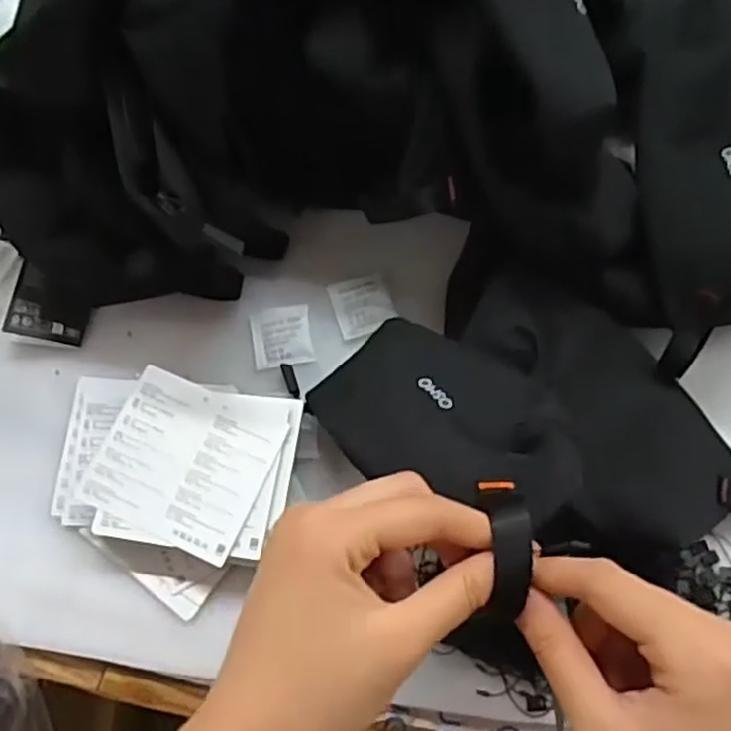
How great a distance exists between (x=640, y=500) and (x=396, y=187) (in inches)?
8.86

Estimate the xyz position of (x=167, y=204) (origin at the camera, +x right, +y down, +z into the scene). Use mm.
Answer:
(-101, -82, 362)

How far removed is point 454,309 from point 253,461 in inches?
6.28

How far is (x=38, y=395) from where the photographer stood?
1.550ft

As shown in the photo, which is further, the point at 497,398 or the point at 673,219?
the point at 673,219

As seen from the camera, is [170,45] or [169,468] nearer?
[170,45]

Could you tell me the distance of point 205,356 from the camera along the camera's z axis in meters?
0.48

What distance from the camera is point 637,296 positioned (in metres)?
0.42

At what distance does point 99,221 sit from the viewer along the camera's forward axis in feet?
1.39

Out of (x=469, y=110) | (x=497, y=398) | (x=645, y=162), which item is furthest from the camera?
(x=645, y=162)

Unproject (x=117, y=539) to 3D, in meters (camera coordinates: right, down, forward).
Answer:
(-0.147, 0.103, 0.421)

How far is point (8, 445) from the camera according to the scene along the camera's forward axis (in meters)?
0.46

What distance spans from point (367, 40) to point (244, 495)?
0.869ft

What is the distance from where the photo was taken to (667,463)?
400 mm

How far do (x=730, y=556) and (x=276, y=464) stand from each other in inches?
10.66

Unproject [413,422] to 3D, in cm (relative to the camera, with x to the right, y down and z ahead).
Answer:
(2.4, 2.8, 35.0)

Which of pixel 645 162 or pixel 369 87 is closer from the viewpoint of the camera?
pixel 369 87

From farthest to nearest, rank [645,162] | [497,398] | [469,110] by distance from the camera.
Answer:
[645,162] → [469,110] → [497,398]

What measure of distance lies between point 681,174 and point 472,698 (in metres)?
0.33

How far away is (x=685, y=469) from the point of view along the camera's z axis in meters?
0.40

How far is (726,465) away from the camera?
0.41 meters

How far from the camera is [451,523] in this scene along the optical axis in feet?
0.84

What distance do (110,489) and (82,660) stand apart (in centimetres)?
10.2
